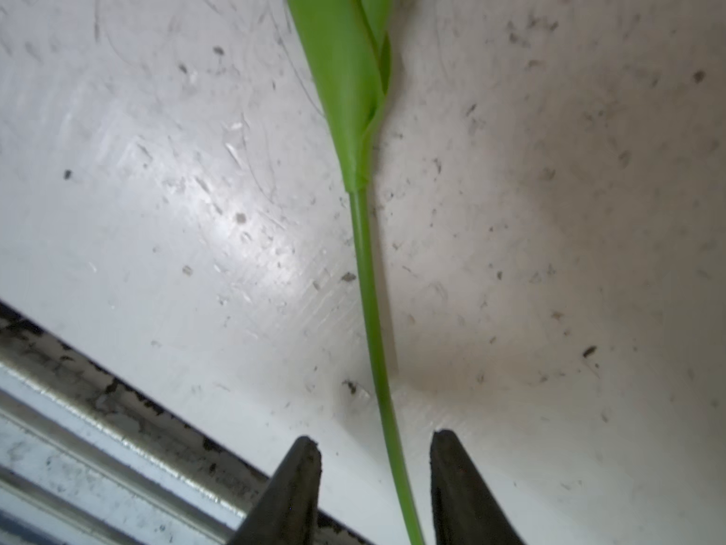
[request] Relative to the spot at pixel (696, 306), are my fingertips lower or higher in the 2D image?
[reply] Lower.
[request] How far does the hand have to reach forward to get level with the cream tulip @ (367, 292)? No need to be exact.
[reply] 2 cm.
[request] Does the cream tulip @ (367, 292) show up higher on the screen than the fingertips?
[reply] Yes.
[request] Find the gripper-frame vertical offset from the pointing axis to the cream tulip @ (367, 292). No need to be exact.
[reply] Up by 4 cm.
